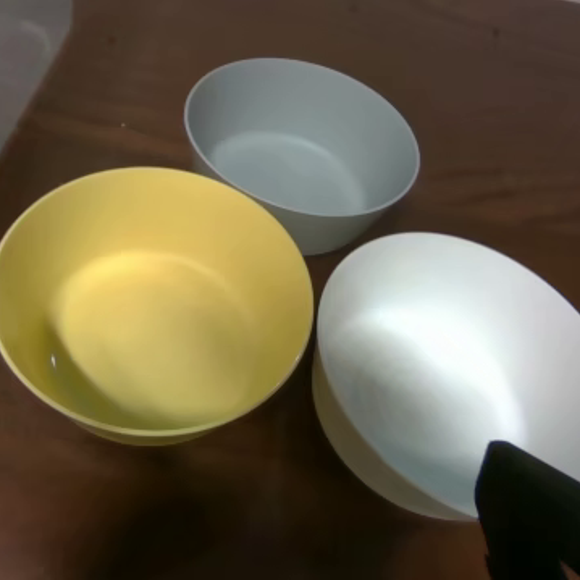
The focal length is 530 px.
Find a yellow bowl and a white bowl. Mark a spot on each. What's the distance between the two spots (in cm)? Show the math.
Yellow bowl: at (151, 304), depth ≈ 23.9 cm
White bowl: at (467, 364), depth ≈ 24.5 cm
Offset across the image ≈ 15.0 cm
Depth offset = 24.5 - 23.9 = 0.6 cm
Straight-line distance = √(offset across the image² + depth offset²) = √(15.0² + 0.6²) = 15.0 cm
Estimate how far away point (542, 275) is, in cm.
29.0
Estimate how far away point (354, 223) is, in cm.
25.4
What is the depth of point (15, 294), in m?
0.199
